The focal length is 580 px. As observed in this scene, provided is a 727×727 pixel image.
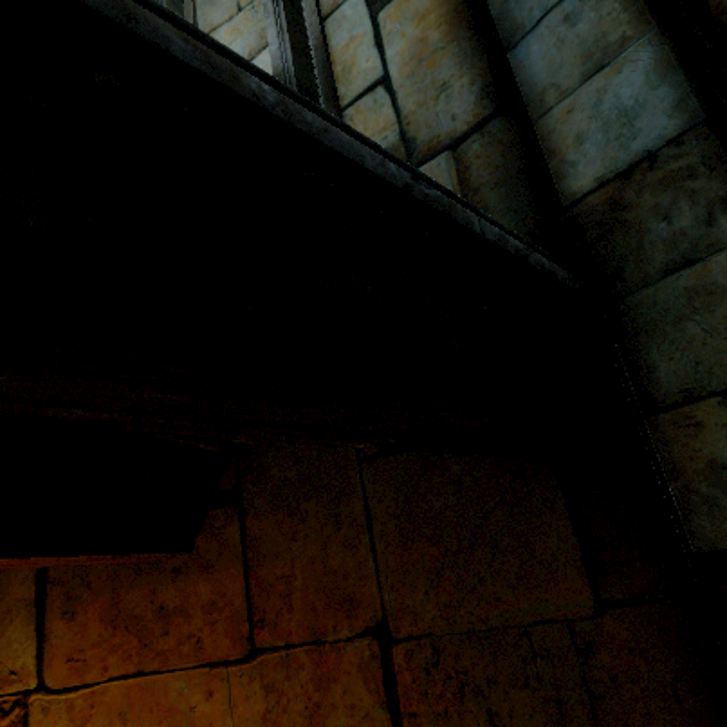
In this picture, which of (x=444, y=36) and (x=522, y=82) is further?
(x=444, y=36)

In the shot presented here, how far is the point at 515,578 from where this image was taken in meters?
1.98

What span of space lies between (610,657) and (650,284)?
3.63 ft

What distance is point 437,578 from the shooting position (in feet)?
7.07

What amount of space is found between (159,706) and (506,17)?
3.17 m

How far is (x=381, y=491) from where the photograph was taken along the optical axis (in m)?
2.36

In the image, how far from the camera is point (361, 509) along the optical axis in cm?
239

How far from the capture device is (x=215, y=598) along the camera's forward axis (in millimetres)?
2608

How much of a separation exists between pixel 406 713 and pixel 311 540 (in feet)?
2.35

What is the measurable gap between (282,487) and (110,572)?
0.96m

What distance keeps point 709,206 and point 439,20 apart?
167 centimetres

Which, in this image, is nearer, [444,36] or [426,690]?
[426,690]

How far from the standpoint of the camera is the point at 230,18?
3652 millimetres

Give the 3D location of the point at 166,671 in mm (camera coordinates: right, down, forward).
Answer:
(-854, 1331, 2585)

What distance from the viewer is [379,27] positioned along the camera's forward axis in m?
2.87

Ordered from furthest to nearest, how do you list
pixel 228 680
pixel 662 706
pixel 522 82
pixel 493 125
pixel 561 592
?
pixel 228 680
pixel 493 125
pixel 522 82
pixel 561 592
pixel 662 706

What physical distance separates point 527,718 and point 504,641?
22cm

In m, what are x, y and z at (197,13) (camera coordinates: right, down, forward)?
(-1.14, -2.41, 3.83)

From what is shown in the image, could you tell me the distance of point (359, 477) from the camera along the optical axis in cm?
242

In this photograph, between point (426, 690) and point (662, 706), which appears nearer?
point (662, 706)

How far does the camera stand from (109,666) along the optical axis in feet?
8.74

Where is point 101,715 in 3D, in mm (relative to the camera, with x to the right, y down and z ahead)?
(-1143, 1527, 2610)

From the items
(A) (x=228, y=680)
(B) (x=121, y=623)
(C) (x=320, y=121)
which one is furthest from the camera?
(B) (x=121, y=623)
